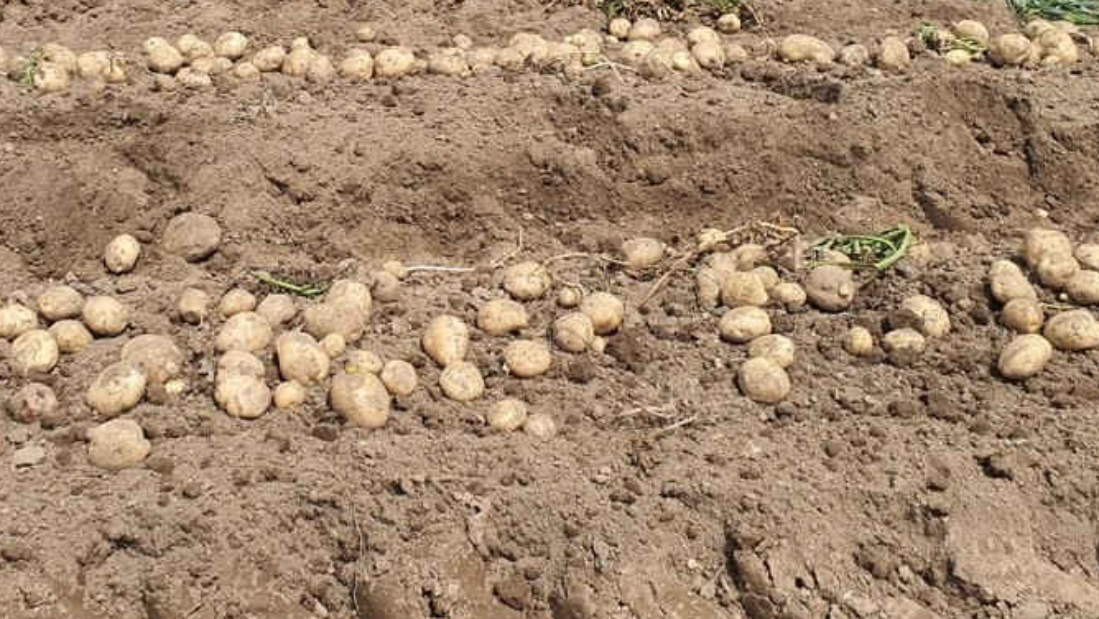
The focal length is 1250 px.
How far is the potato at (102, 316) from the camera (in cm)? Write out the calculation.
Opposite edges: (80, 317), (130, 317)
Actual span ≈ 13.8 cm
Apparent span = 130 - 80 = 50 px
Depth = focal length · actual span / apparent span = 1250 · 13.8 / 50 = 345.0 cm
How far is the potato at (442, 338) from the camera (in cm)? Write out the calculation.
Opposite edges: (444, 315), (444, 367)
Actual span ≈ 13.9 cm
Apparent span = 367 - 315 = 52 px
Depth = focal length · actual span / apparent span = 1250 · 13.9 / 52 = 334.1 cm
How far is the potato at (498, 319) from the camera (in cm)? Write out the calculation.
Opposite edges: (474, 316), (529, 316)
Actual span ≈ 14.8 cm
Apparent span = 529 - 474 = 55 px
Depth = focal length · actual span / apparent span = 1250 · 14.8 / 55 = 336.4 cm
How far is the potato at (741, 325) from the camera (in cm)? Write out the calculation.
Opposite edges: (717, 327), (772, 327)
Actual span ≈ 14.9 cm
Apparent span = 772 - 717 = 55 px
Depth = focal length · actual span / apparent span = 1250 · 14.9 / 55 = 338.6 cm
